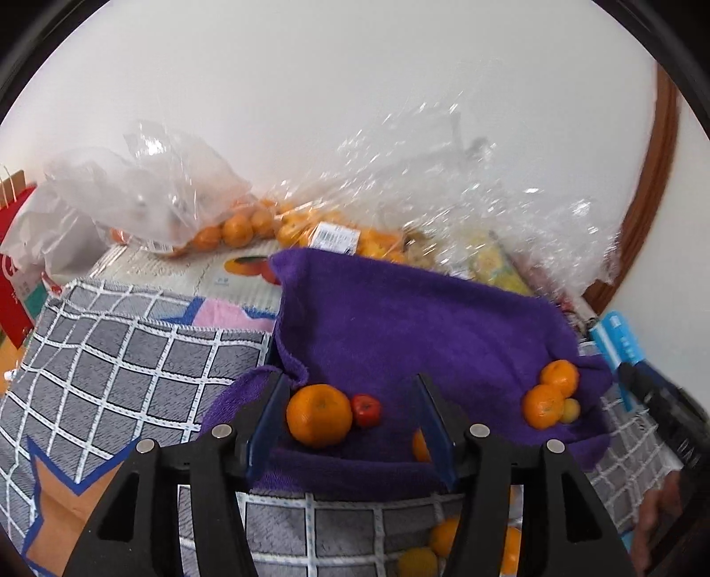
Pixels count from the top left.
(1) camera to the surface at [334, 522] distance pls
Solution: The distance between the lens and the surface at [334, 522] is 0.13 metres.
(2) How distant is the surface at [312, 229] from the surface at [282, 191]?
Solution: The actual distance between the surface at [282, 191] and the surface at [312, 229] is close to 0.07 metres.
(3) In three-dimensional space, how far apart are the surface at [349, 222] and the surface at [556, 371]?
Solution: The estimated distance from the surface at [556, 371] to the surface at [349, 222] is 0.29 metres.
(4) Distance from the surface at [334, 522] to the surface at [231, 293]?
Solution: The straight-line distance between the surface at [231, 293] and the surface at [334, 522] is 0.22 metres.
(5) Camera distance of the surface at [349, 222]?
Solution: From where the picture was taken, the surface at [349, 222] is about 0.32 metres away.
